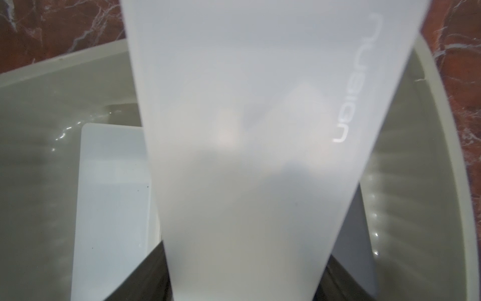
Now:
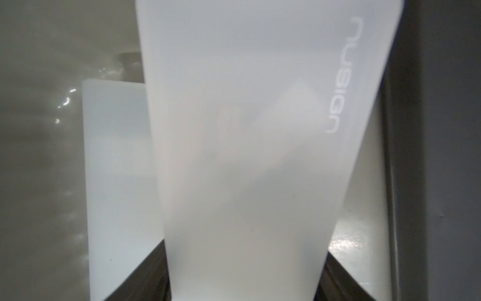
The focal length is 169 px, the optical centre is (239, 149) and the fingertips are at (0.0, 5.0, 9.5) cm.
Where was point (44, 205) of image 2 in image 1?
[35, 213]
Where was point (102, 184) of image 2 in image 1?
[90, 191]
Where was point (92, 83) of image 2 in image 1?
[89, 124]
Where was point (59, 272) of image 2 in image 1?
[41, 269]
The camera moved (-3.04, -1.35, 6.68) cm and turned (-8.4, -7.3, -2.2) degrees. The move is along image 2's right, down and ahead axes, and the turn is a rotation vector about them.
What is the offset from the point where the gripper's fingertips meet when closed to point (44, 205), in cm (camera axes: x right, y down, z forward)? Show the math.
Match in image 1: (35, 213)
Lens distortion: small
Without the rotation = (35, 213) rotated by (8.4, 7.3, 2.2) degrees = (85, 174)
Disparity in x = 85 − 44 = 41 px
Pixels from centre = 85 − 239 = -154 px
Depth = (focal length × move right − pixels from centre × move ahead) / disparity = (169 × (-3.04) − (-154) × 6.68) / 41 = (-513.76 − (-1028.72)) / 41 = 514.96 / 41 = 12.6 cm
Right of the camera ≈ -14.6 cm
Down from the camera ≈ 3.9 cm
From the fingertips = (right, down, depth) − fingertips = (-14.6, 3.9, 12.6) − (0.0, 5.0, 9.5) = (-14.6, -1.1, 3.1) cm
Would the fingertips close on that exact spot? no
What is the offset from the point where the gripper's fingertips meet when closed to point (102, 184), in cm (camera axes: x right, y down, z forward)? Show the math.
Match in image 1: (90, 191)
Lens distortion: small
Without the rotation = (90, 191) rotated by (8.4, 7.3, 2.2) degrees = (126, 158)
Disparity in y = 158 − 184 = -26 px
Pixels from centre = 158 − 149 = 9 px
Depth = (focal length × move down − pixels from centre × move ahead) / disparity = (169 × (-1.35) − 9 × 6.68) / (-26) = (-228.15 − 60.12) / (-26) = -288.27 / (-26) = 11.1 cm
Right of the camera = (x − centre x) × depth / focal length = (102 − 239) × 11.1 / 169 = -9.0 cm
Down from the camera = (y − centre y) × depth / focal length = (184 − 149) × 11.1 / 169 = 2.3 cm
From the fingertips = (right, down, depth) − fingertips = (-9.0, 2.3, 11.1) − (0.0, 5.0, 9.5) = (-9.0, -2.7, 1.6) cm
Would the fingertips close on that exact spot? no
